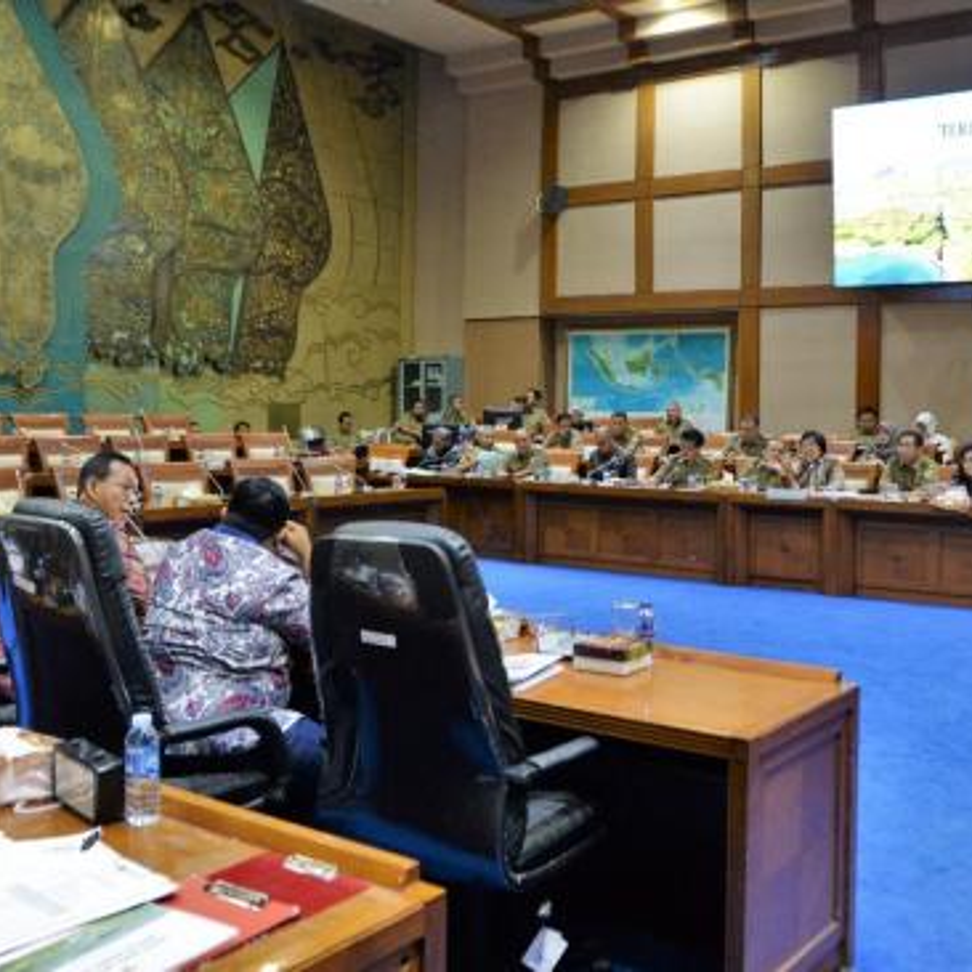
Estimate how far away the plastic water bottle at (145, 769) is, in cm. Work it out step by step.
Edge pixels: (143, 710), (142, 826)
Actual size ≈ 15.7 cm
Apparent size = √((143 - 142)² + (826 - 710)²) = 116 px
Focal length ≈ 1190 px
Depth = focal length × actual size / apparent size = 1190 × 15.7 / 116 = 161.1 cm
